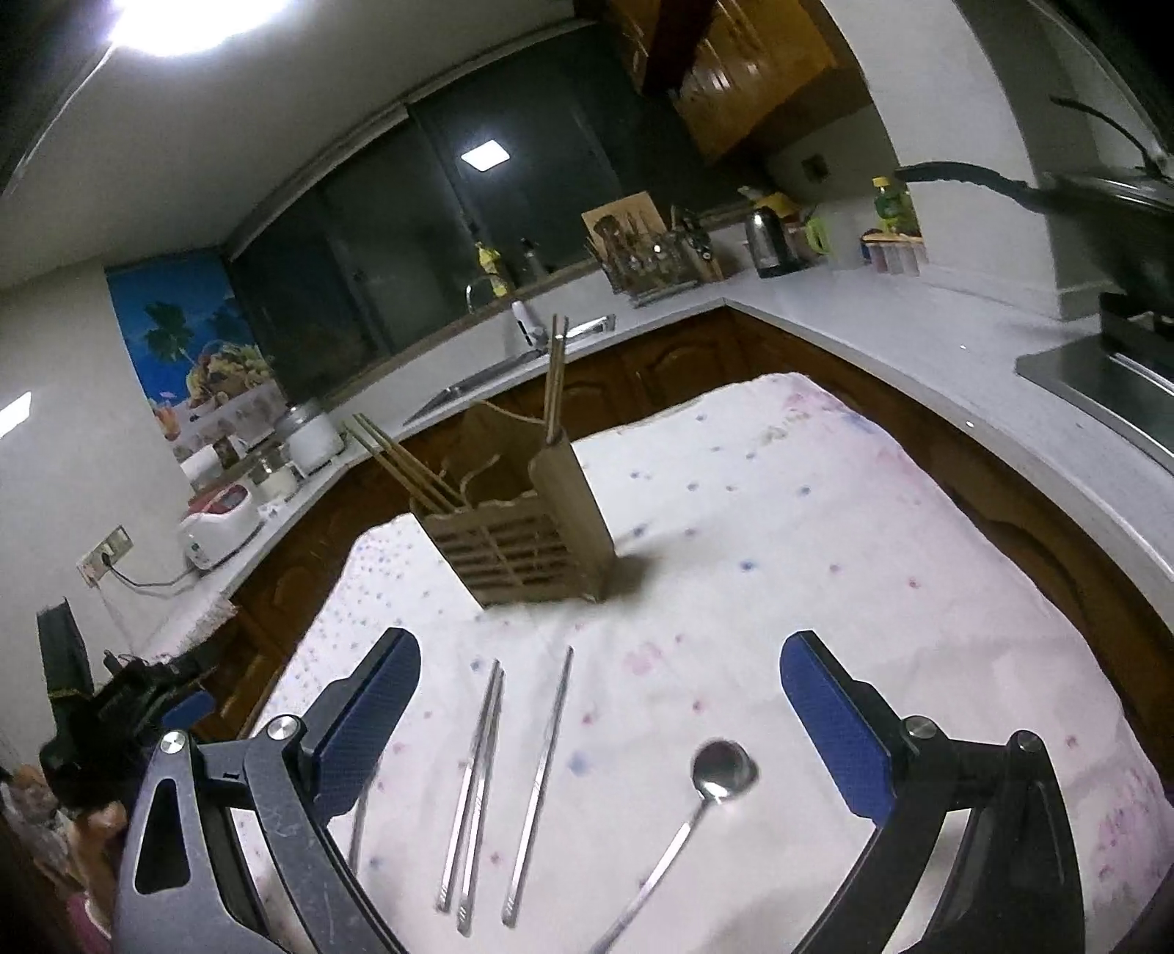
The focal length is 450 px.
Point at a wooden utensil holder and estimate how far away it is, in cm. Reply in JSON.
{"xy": [527, 538], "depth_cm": 37.6}
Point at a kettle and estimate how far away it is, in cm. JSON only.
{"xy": [772, 256], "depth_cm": 115.6}
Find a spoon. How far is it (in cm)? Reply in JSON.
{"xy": [723, 770], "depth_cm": 20.6}
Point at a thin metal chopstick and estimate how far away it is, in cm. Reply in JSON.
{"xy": [519, 882], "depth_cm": 19.2}
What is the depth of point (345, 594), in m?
0.63
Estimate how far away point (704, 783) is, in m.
0.21
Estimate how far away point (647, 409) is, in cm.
139.4
